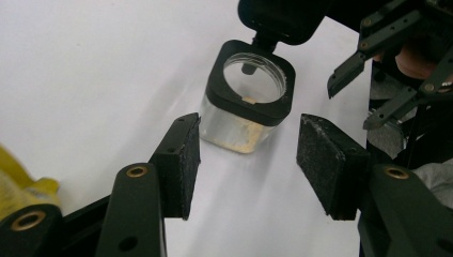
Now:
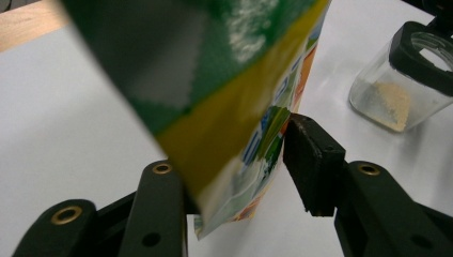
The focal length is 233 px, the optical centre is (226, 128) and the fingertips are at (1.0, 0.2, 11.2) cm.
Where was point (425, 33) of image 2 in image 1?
[248, 53]
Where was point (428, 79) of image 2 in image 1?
[244, 113]
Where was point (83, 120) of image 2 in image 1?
out of view
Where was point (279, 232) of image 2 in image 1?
out of view
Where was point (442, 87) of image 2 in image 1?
[257, 119]
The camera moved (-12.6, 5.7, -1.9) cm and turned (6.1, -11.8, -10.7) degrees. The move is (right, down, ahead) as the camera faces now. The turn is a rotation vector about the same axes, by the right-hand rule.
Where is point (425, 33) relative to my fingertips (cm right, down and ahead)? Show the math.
Same point in image 1: (248, 53)
Lens distortion: small
With the camera's turn undone = (248, 53) rotated by (-6.1, 11.8, 10.7) degrees = (308, 87)
Disparity in x = 308 − 425 = -117 px
Pixels from centre = 308 − 226 = 82 px
Depth = (focal length × move right − pixels from centre × move ahead) ÷ disparity = (233 × (-12.6) − 82 × (-1.9)) ÷ (-117) = (-2935.8 − (-155.8)) ÷ (-117) = -2780 ÷ (-117) = 23.8 cm
Right of the camera ≈ 20.6 cm
Down from the camera ≈ -9.8 cm
From the fingertips = (right, down, depth) − fingertips = (20.6, -9.8, 23.8) − (1.0, 0.2, 11.2) = (19.6, -10.0, 12.6) cm
Between the fingers? no
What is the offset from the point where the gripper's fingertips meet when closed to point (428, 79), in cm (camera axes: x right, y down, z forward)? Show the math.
Same point in image 1: (244, 113)
Lens distortion: small
With the camera's turn undone = (244, 113) rotated by (-6.1, 11.8, 10.7) degrees = (294, 146)
Disparity in x = 294 − 428 = -134 px
Pixels from centre = 294 − 226 = 68 px
Depth = (focal length × move right − pixels from centre × move ahead) ÷ disparity = (233 × (-12.6) − 68 × (-1.9)) ÷ (-134) = (-2935.8 − (-129.2)) ÷ (-134) = -2806.6 ÷ (-134) = 20.9 cm
Right of the camera ≈ 18.4 cm
Down from the camera ≈ -4.5 cm
From the fingertips = (right, down, depth) − fingertips = (18.4, -4.5, 20.9) − (1.0, 0.2, 11.2) = (17.4, -4.7, 9.7) cm
Between the fingers? no
